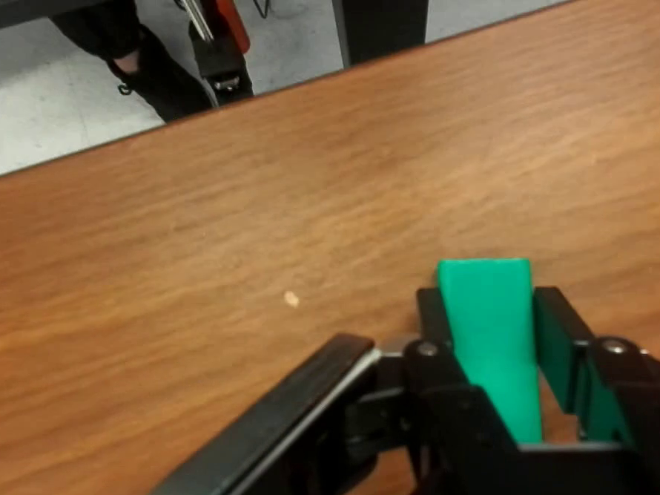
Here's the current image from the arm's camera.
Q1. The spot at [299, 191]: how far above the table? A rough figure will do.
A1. 0 inches.

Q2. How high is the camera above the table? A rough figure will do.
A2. 8 inches.

